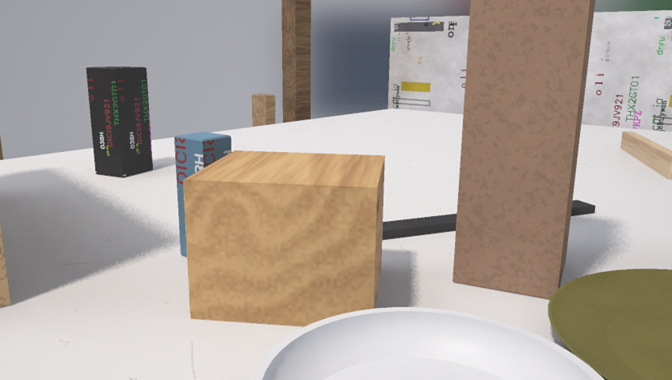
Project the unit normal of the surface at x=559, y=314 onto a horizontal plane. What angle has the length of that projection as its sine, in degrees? 23
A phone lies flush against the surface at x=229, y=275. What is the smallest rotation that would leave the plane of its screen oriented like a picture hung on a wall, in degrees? 0
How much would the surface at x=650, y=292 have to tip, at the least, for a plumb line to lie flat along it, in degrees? 73
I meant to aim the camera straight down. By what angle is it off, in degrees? 76
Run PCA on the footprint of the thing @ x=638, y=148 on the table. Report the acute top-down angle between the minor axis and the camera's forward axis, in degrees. 77
